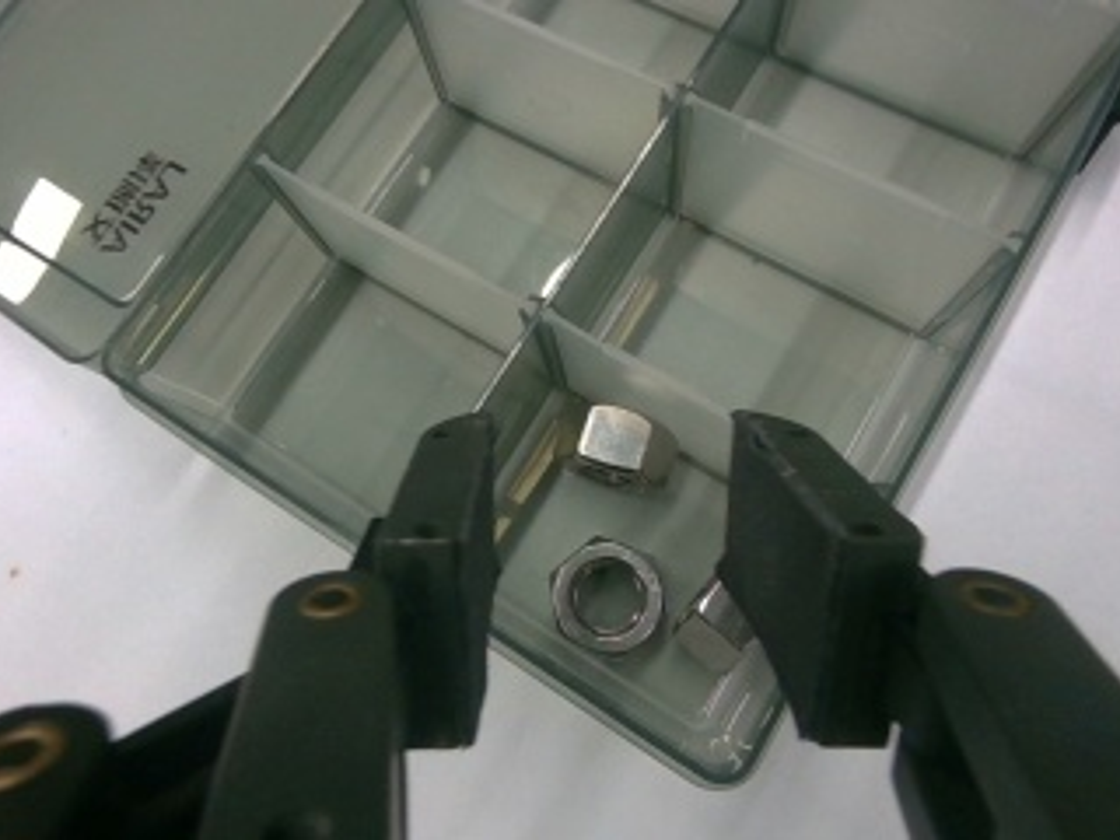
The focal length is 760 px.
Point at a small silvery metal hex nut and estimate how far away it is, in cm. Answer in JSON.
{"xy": [715, 635], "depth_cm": 13.7}
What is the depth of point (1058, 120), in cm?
15.3
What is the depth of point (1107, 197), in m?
0.165
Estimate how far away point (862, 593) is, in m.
0.073
